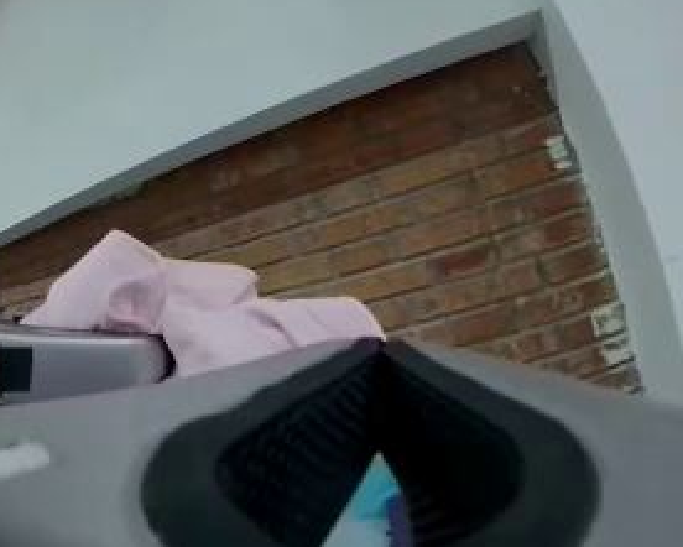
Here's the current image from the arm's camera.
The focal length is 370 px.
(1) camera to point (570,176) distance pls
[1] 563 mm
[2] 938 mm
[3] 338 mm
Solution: [1] 563 mm
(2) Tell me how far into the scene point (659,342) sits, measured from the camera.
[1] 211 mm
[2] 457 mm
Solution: [2] 457 mm
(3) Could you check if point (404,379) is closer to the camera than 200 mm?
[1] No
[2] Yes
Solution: [2] Yes
